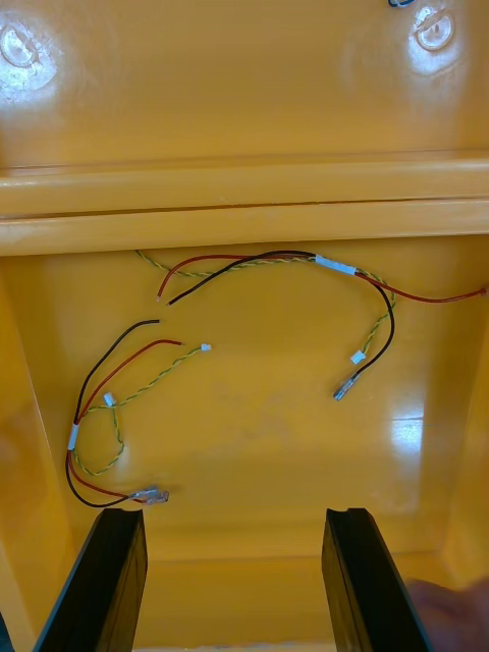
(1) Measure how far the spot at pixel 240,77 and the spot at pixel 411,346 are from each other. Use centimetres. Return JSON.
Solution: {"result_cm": 18.8}
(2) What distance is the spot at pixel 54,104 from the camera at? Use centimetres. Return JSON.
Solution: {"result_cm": 20.7}
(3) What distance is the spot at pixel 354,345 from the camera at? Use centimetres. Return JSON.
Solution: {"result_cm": 25.9}
